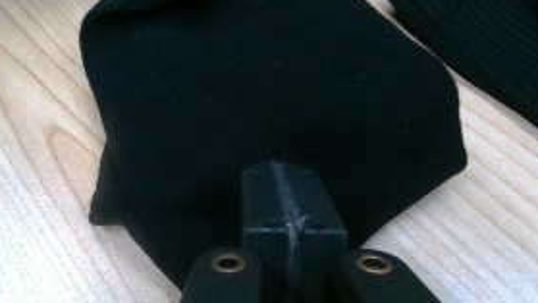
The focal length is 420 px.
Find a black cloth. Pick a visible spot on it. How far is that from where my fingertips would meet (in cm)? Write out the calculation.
Where the fingertips would meet: pixel (267, 203), depth ≈ 11.2 cm
Black cloth: pixel (251, 68), depth ≈ 11.3 cm
Ahead = object depth - fingertip depth = 11.3 - 11.2 = 0.1 cm
Right of the fingertips ≈ -0.4 cm
Down from the fingertips ≈ -3.6 cm
Total distance = sqrt(ahead^2 + right^2 + down^2) = sqrt(0.1^2 + (-0.4)^2 + (-3.6)^2) = 3.6 cm
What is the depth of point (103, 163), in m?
0.116
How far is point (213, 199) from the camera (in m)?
0.096
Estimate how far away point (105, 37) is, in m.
0.119
